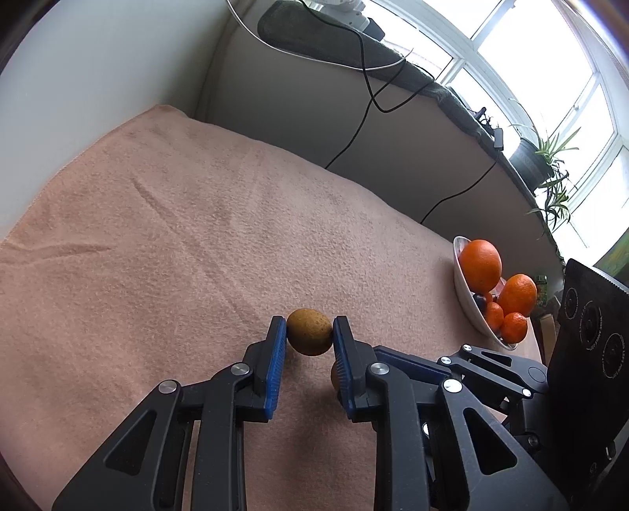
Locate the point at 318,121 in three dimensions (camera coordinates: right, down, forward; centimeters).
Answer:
(1.4, -22.9, 34.7)

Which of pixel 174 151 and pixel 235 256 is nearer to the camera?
pixel 235 256

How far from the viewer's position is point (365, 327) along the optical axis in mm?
168

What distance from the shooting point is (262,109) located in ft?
1.106

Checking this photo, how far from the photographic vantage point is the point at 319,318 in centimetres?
12.9

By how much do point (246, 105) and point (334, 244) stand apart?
30.5 centimetres

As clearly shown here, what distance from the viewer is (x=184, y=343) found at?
0.106 metres

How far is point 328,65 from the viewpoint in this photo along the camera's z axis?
0.909ft

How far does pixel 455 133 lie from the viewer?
0.337 metres

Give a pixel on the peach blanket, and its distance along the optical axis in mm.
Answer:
(177,236), 138 mm

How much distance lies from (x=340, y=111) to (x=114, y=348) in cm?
40.3

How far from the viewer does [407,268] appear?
240mm

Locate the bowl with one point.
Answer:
[468,310]

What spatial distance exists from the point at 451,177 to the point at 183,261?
481 millimetres

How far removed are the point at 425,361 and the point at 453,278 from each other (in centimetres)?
19.7

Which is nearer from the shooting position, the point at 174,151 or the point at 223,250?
the point at 223,250

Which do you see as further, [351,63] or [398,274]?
[351,63]

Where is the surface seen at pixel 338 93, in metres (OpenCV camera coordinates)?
(0.044, -0.263, 0.311)

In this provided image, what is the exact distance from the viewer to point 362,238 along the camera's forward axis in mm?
225
